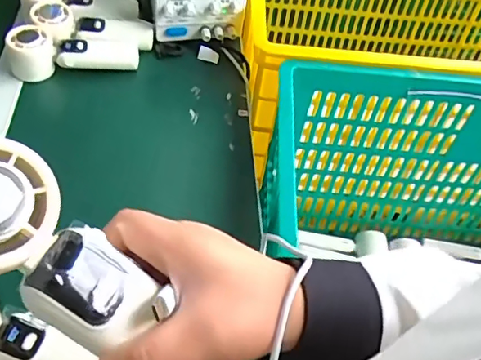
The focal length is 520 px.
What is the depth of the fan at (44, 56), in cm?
69.3
